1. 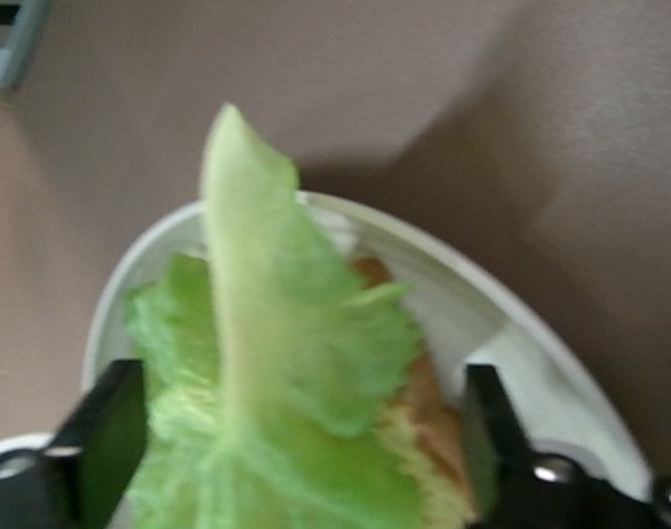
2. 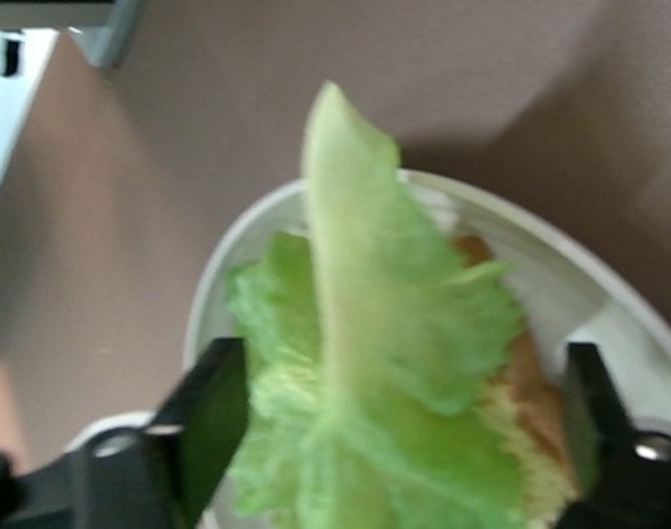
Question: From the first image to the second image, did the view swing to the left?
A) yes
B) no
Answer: A) yes

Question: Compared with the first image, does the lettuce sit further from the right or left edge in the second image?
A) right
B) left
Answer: B) left

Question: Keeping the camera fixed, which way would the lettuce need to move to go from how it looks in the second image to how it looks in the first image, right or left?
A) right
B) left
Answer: B) left

